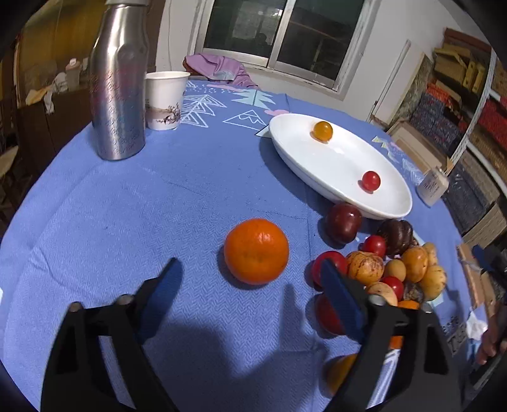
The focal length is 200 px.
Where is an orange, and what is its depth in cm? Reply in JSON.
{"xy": [256, 248], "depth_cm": 11.4}
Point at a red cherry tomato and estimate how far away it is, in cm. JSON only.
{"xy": [370, 181], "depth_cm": 24.3}
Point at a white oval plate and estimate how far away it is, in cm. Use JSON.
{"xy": [333, 168], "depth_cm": 27.8}
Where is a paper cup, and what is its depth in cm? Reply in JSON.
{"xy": [164, 86], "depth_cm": 20.1}
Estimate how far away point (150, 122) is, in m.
0.243
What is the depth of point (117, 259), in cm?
12.0
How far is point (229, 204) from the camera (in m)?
0.186
